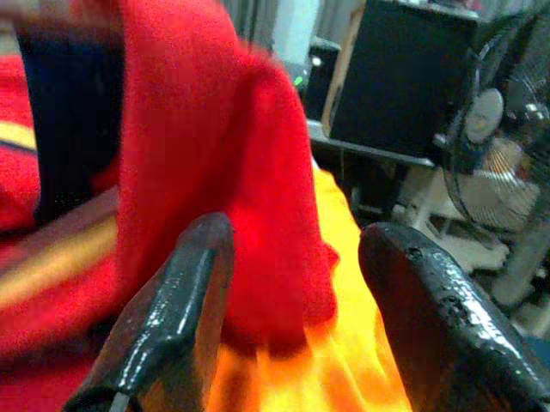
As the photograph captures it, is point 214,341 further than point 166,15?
No

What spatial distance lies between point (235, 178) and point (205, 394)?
117mm

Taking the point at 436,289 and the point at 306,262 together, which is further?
the point at 306,262

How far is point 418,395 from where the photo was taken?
0.070 meters

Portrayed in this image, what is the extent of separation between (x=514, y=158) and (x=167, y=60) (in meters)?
0.737

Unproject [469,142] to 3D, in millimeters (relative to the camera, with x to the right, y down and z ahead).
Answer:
(409, -122, 719)

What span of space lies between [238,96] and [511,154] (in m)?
0.688

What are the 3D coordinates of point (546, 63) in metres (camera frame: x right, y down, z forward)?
(0.495, -0.249, 0.627)

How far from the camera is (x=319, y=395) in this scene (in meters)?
0.165

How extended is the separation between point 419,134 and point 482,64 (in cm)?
22.8

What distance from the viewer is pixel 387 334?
8.6cm

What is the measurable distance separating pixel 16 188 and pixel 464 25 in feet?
3.201

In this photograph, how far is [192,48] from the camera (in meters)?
0.124

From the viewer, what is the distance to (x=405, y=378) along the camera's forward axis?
76 mm

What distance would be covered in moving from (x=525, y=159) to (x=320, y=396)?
0.693 meters

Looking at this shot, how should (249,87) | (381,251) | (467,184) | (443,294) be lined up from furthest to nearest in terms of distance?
(467,184), (249,87), (381,251), (443,294)

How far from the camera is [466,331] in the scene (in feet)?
0.190

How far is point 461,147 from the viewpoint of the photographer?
77.8 cm

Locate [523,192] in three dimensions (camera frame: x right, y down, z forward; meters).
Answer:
(0.481, -0.016, 0.662)

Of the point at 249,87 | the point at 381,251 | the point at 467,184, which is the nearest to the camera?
the point at 381,251

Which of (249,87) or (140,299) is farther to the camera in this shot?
(249,87)

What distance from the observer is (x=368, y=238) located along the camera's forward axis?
0.097 metres

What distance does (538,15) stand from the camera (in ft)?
2.087
